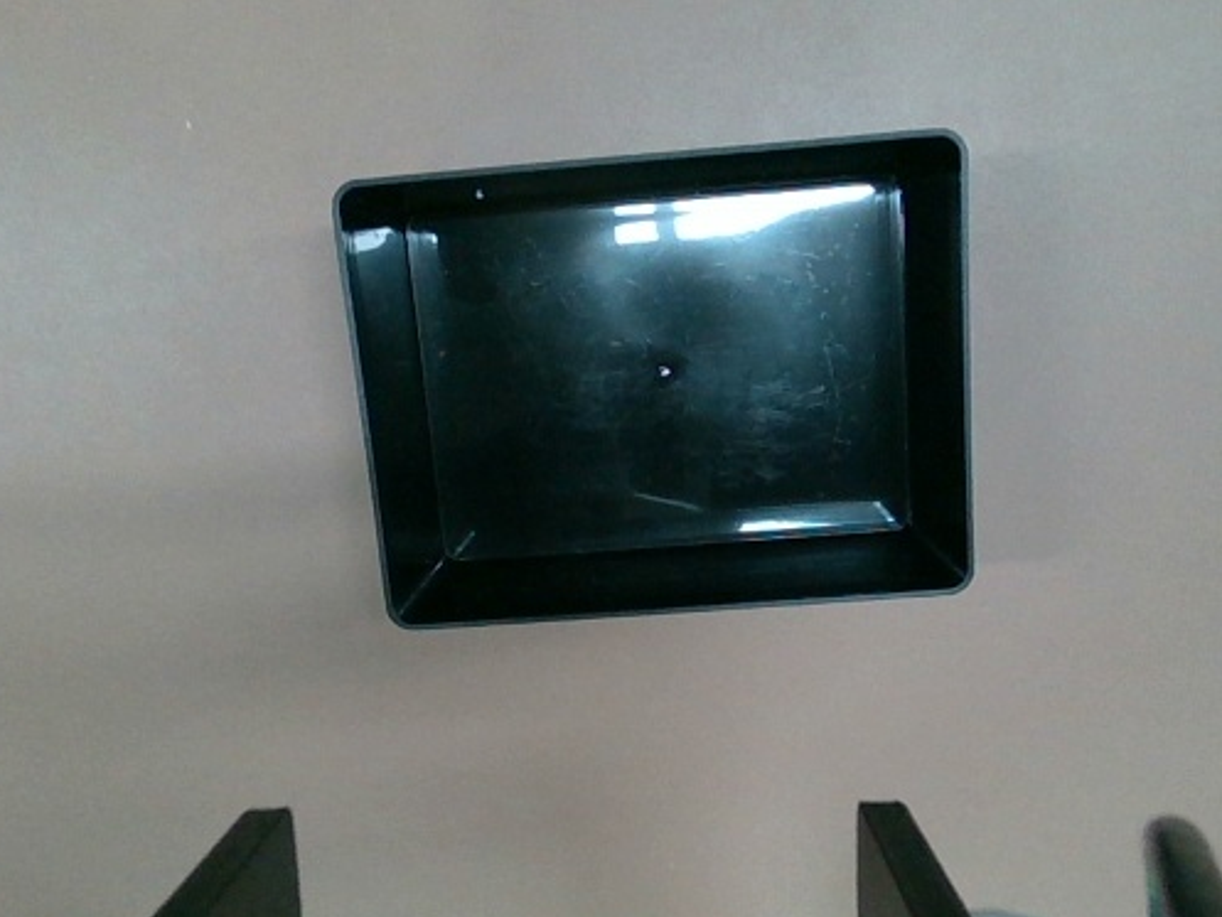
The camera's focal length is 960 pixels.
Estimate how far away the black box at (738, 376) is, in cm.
52.3
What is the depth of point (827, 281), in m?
0.586
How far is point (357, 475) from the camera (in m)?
0.623
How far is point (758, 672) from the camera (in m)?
0.637
